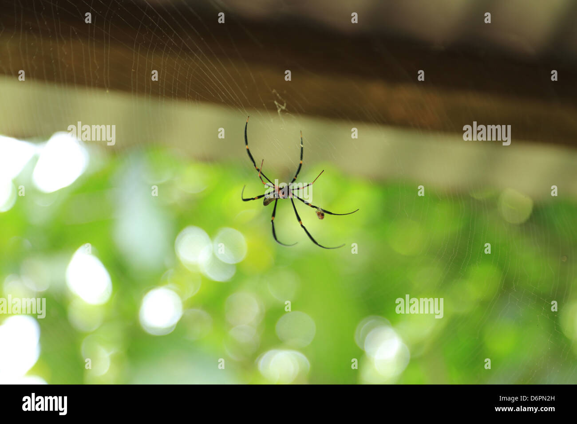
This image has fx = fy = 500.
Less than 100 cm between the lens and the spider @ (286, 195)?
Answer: Yes
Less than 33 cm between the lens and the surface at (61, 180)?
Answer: No
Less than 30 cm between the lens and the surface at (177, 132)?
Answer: No
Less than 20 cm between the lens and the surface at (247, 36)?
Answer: No
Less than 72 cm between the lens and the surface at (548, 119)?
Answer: Yes
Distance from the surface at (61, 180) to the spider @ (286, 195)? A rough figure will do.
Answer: Roughly 0.24 m
